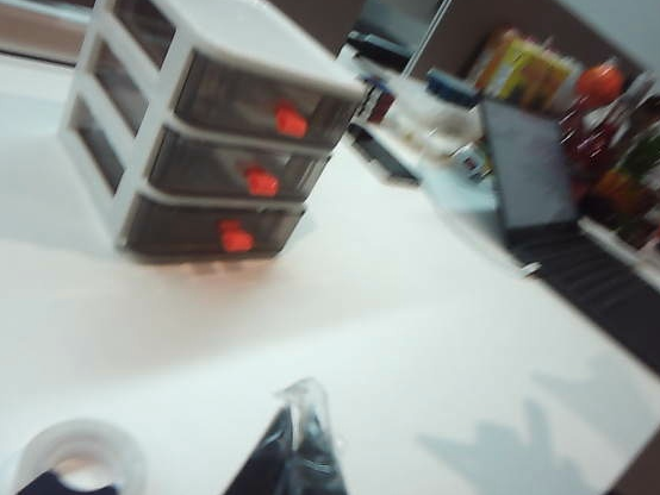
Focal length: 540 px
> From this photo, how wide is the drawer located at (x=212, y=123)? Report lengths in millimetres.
roughly 37 mm
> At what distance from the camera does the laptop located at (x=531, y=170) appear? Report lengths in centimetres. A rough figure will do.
Close to 80 cm.
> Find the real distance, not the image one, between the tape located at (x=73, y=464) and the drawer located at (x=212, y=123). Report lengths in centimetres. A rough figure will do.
Roughly 19 cm.
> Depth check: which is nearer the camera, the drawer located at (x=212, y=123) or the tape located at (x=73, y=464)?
The tape is the nearer one.
